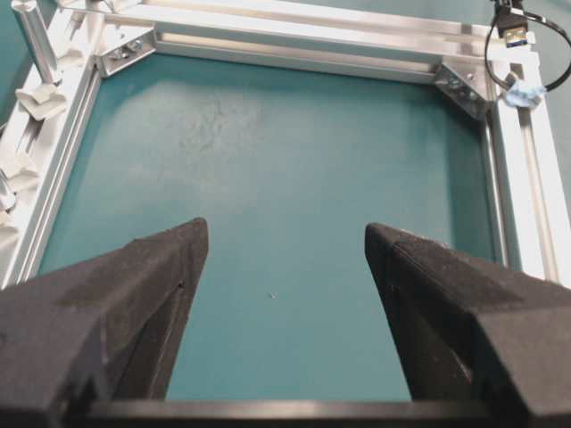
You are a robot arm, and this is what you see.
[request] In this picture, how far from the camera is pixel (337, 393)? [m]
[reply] ~0.27 m
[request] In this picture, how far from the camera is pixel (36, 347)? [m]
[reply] ~0.09 m
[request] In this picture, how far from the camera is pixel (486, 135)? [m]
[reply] ~0.34 m
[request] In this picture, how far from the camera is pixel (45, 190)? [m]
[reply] ~0.28 m
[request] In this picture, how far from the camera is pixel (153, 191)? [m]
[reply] ~0.31 m
